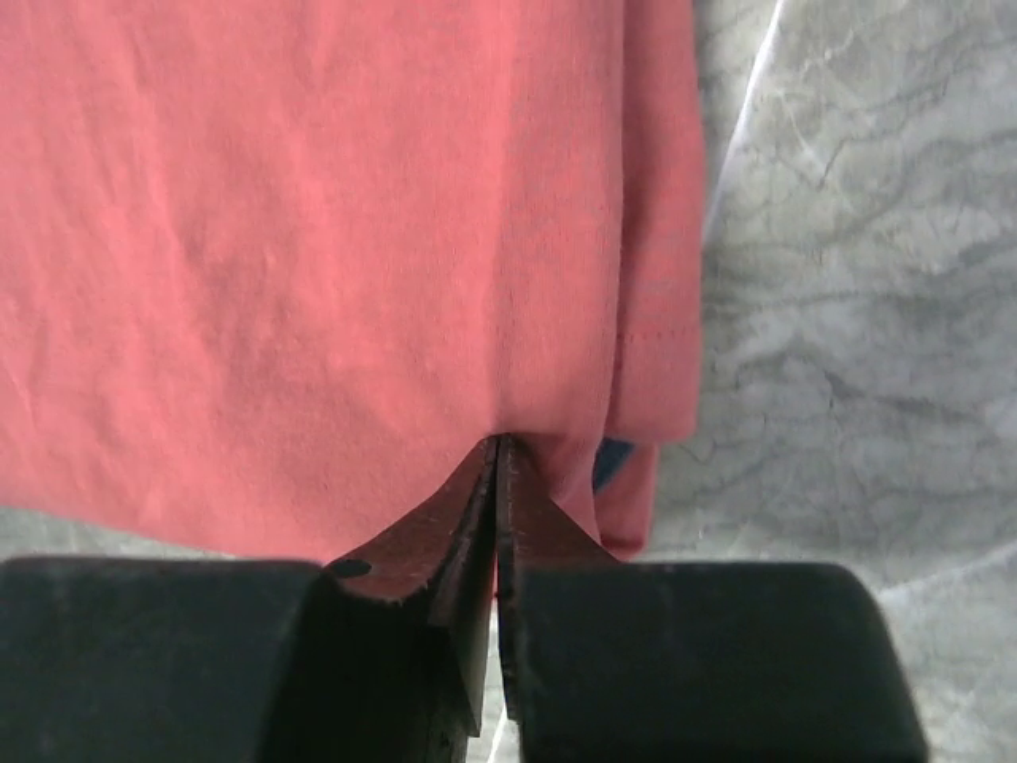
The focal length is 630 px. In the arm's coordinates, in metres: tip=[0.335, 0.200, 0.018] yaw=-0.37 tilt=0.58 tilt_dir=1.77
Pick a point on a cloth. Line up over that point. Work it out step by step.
Cloth: at (323, 245)
Spot straight below the gripper: (506, 446)
Offset right in the picture ~ -0.045 m
Offset up in the picture ~ 0.047 m
Picture right, in the arm's axes = (cos(yaw), sin(yaw)) = (cos(-0.37), sin(-0.37)) = (0.932, -0.362)
Picture up, in the arm's axes = (-sin(yaw), cos(yaw)) = (0.362, 0.932)
Move = offset right * picture right + offset up * picture up = -0.045 * (0.932, -0.362) + 0.047 * (0.362, 0.932) = (-0.025, 0.060) m
Target = tip + move = (0.335, 0.200) + (-0.025, 0.060) = (0.310, 0.260) m
Distance to move = sqrt((-0.025)**2 + 0.060**2) = 0.065 m
Already lined up (within 0.02 m)? 0.065 >= 0.02, so no
